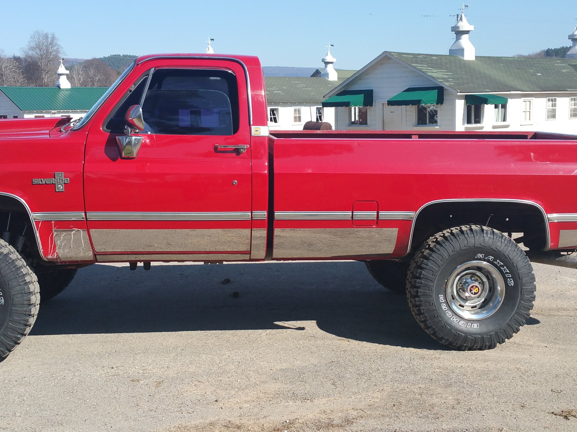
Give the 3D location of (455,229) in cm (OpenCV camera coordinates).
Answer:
(132, 11, 556)

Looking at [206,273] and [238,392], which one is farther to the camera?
[206,273]

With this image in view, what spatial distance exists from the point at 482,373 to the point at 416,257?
101 centimetres

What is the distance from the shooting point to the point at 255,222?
5.33 meters

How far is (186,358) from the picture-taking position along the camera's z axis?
5440mm

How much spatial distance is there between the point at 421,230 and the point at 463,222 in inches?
14.0

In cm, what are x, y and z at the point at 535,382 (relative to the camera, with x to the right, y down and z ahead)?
(172, 116, 495)

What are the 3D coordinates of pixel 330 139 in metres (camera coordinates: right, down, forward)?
(0.32, -0.58, 5.30)

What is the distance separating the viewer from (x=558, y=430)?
4.19 metres

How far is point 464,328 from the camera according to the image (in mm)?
5551

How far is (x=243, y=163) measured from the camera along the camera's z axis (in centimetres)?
524

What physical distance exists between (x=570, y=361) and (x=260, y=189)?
8.78ft

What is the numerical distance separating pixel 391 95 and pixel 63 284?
27.6 metres

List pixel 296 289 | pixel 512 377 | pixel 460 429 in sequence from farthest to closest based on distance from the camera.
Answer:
pixel 296 289 > pixel 512 377 > pixel 460 429

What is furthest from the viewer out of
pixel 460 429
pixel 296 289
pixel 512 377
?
pixel 296 289

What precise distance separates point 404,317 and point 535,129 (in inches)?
1204

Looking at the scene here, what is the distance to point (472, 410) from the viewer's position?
4488mm

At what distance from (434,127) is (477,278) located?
1049 inches

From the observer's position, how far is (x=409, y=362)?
211 inches

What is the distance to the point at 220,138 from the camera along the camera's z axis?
5275mm

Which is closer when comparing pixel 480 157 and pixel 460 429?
pixel 460 429

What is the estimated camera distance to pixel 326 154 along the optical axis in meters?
5.28

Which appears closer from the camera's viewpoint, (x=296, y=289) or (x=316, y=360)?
(x=316, y=360)
